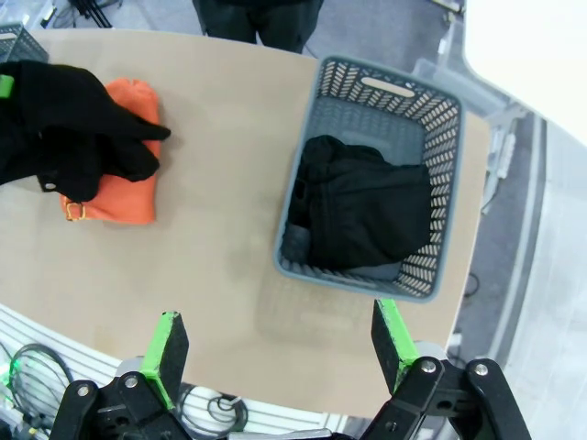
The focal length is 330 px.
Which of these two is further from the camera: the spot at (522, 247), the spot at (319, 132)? spot at (522, 247)
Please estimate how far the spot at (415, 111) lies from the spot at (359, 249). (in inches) 10.1
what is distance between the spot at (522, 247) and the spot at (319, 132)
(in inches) 59.9
